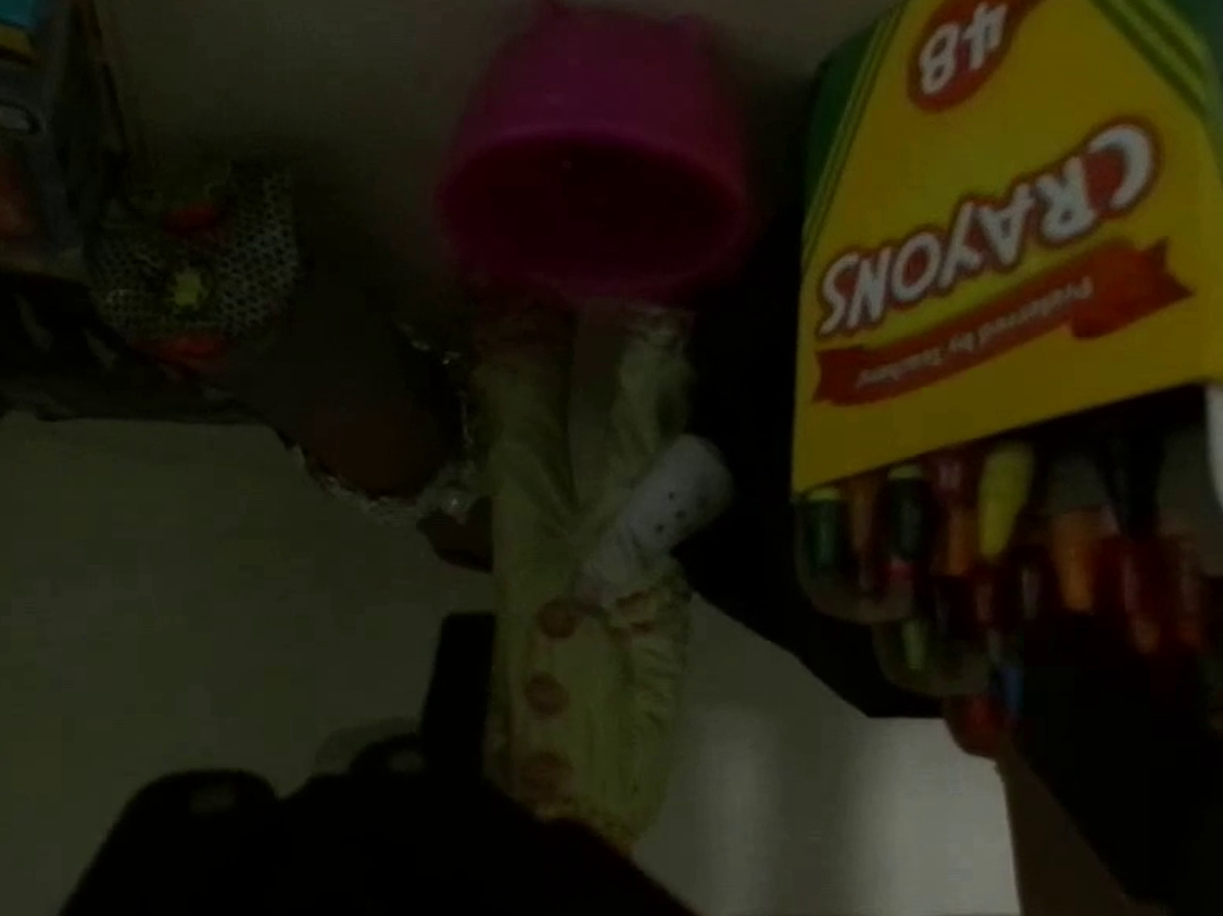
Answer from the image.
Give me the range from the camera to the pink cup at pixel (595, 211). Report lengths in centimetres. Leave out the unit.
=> 23.3
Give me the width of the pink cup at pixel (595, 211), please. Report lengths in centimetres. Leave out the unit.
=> 5.0
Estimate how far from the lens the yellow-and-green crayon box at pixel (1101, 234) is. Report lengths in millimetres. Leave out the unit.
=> 157
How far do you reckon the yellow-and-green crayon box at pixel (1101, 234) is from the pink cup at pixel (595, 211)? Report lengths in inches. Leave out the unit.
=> 4.1
